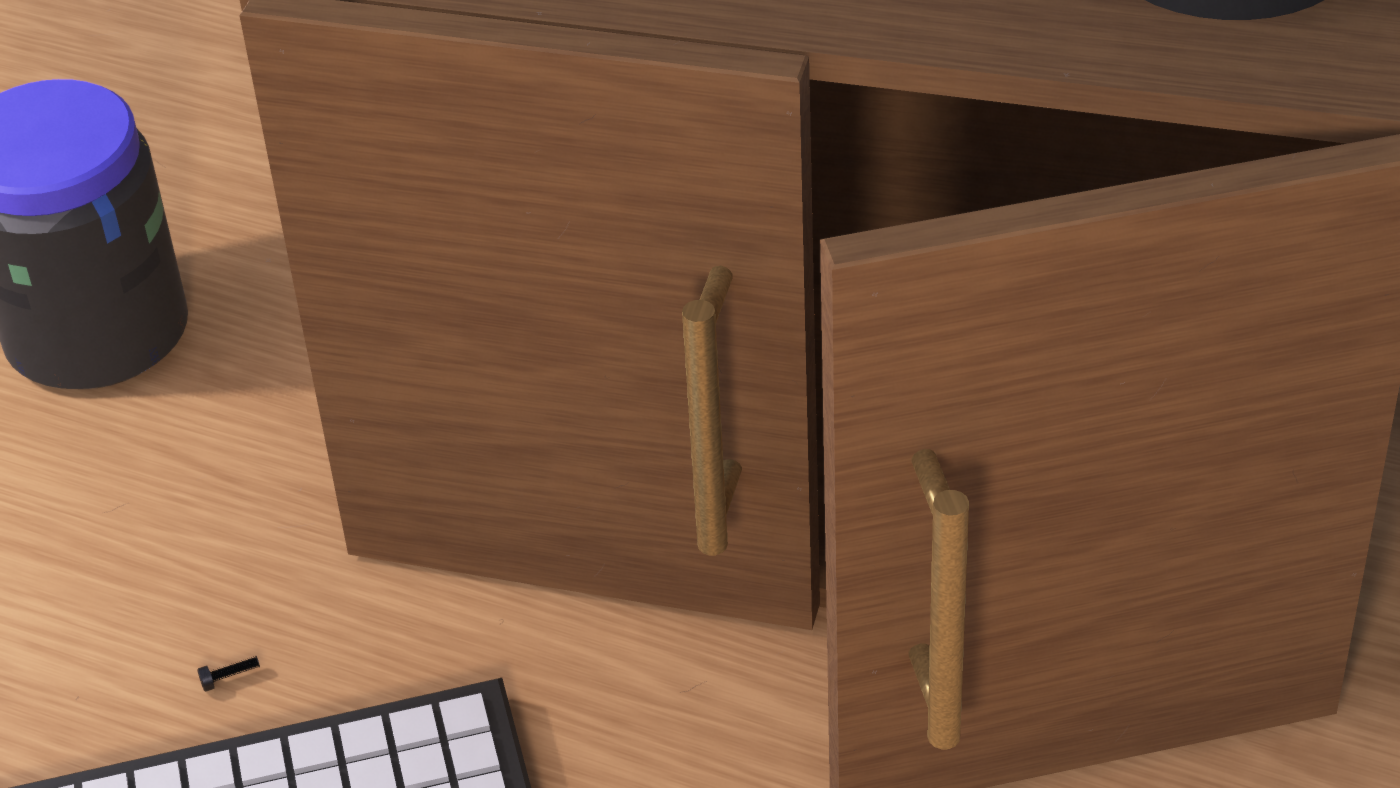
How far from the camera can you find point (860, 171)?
1.113m

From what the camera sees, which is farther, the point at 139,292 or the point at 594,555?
the point at 139,292

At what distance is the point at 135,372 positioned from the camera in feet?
3.762

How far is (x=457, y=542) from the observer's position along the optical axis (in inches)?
41.28

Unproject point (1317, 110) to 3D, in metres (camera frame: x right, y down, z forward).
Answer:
(0.191, -0.088, 0.824)

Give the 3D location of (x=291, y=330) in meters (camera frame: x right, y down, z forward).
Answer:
(-0.180, -0.028, 1.173)

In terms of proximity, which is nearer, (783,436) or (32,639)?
(783,436)

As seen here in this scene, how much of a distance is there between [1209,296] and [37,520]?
0.515 meters

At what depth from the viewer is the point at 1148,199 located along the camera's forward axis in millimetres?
797

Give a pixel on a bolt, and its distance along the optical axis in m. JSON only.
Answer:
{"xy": [224, 672], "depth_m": 1.025}

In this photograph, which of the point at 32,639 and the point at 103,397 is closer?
the point at 32,639

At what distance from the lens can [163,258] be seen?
44.65 inches

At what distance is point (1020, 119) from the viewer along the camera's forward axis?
107.3 cm

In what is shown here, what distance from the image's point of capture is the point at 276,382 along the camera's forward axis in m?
1.149

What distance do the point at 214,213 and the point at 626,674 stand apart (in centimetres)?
34.5

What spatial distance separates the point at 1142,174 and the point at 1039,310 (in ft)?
0.924

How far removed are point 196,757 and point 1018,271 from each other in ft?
1.234

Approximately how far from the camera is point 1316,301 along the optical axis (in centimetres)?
83.7
